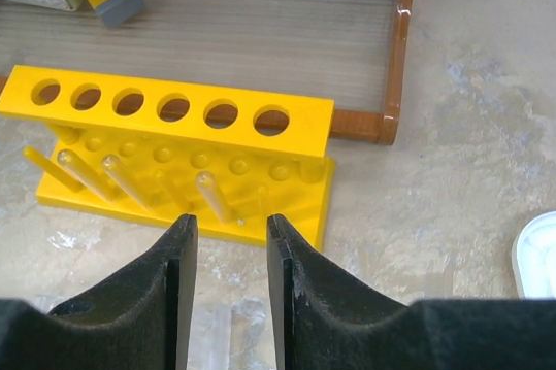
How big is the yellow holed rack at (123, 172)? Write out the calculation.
Physical size ≈ 23.0 cm
Edges: (56, 144), (332, 176)
Size in the image = √((332 − 56)² + (176 − 144)²) = 278 px
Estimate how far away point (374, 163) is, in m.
0.342
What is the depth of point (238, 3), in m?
0.419
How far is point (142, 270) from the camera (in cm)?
9.5
